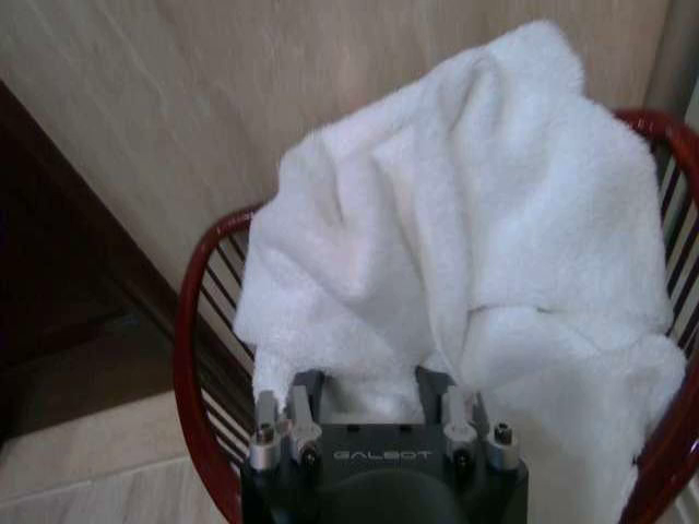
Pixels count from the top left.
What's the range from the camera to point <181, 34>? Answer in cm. 24.1
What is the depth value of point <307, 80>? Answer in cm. 25.8
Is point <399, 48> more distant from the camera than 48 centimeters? No.
